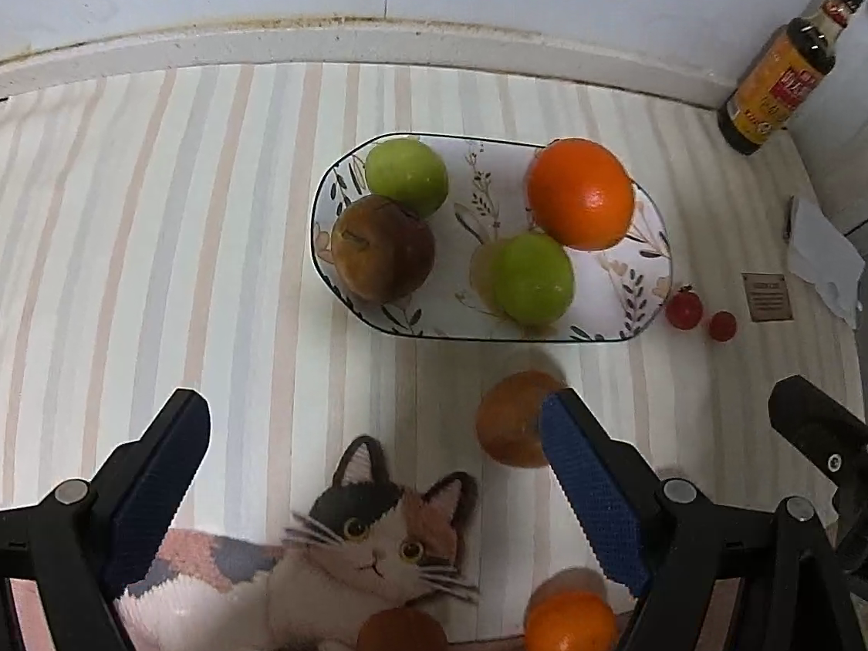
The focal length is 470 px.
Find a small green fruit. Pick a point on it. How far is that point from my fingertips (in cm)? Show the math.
Where the fingertips would meet: pixel (371, 385), depth: about 13.1 cm
Small green fruit: pixel (405, 168), depth: about 30.3 cm
Ahead = object depth - fingertip depth = 30.3 - 13.1 = 17.2 cm
Right of the fingertips: about 2.2 cm
Down from the fingertips: about -9.6 cm
Distance = sqrt(ahead^2 + right^2 + down^2) = sqrt(17.2^2 + 2.2^2 + (-9.6)^2) = 19.8 cm
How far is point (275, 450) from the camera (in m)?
0.285
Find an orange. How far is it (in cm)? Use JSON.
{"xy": [581, 193], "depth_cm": 28.5}
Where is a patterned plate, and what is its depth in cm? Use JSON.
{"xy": [619, 283], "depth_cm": 32.8}
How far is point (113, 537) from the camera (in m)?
0.063
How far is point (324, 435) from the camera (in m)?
0.290
